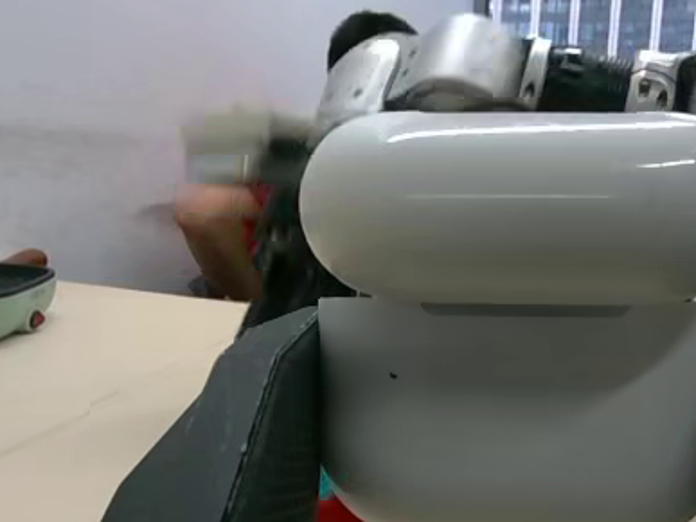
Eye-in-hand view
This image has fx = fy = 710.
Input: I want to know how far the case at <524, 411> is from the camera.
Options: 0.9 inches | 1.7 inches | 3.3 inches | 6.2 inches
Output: 3.3 inches
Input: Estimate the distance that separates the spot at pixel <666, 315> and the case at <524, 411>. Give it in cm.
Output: 2.1 centimetres
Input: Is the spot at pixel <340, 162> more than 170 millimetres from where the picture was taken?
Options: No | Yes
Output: No
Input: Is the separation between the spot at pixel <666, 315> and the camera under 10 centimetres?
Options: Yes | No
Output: Yes
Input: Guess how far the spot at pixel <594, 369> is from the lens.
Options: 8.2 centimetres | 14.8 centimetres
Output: 8.2 centimetres
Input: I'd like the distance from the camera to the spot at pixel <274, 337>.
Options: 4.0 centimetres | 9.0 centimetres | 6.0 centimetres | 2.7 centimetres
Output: 9.0 centimetres
